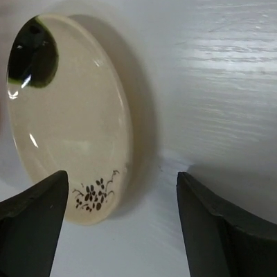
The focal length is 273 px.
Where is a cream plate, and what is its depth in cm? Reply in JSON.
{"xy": [71, 117], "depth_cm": 20.4}
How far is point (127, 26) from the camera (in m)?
0.15
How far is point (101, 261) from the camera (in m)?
0.23
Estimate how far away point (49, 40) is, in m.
0.19
